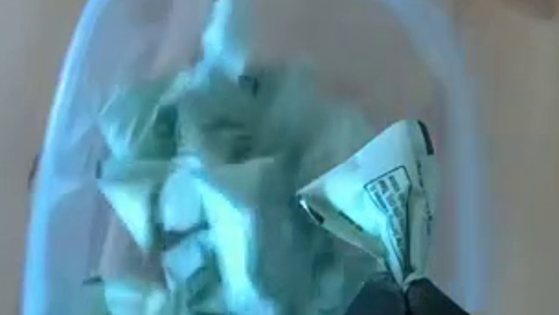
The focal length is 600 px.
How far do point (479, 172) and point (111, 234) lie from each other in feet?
0.390

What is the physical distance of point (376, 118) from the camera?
0.192 m

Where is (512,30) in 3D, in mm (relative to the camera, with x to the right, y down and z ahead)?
(83, -46, 209)

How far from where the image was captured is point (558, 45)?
213 mm

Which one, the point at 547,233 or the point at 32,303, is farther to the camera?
the point at 547,233

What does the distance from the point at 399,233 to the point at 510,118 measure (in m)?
0.116

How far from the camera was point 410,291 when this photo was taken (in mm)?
97

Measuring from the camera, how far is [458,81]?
201 millimetres

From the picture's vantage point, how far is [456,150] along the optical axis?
19.7 centimetres

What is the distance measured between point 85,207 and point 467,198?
11.9 cm

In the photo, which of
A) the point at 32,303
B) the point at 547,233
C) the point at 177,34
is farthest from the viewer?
the point at 547,233

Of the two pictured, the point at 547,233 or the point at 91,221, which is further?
the point at 547,233

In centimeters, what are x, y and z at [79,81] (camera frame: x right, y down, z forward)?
(-5.4, -2.0, 17.2)

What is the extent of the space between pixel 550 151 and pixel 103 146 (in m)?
0.150

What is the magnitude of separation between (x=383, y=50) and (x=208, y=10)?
56 millimetres

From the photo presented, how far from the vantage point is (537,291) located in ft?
0.646

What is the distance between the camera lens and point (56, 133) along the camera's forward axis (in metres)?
0.169

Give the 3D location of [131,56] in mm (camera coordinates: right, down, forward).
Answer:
(-41, -28, 177)

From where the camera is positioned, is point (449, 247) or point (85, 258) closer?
point (85, 258)

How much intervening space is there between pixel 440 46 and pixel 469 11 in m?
0.018

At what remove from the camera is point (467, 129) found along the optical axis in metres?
0.199

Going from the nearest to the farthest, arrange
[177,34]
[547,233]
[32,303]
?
[32,303], [177,34], [547,233]

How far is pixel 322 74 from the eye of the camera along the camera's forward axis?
7.46 inches
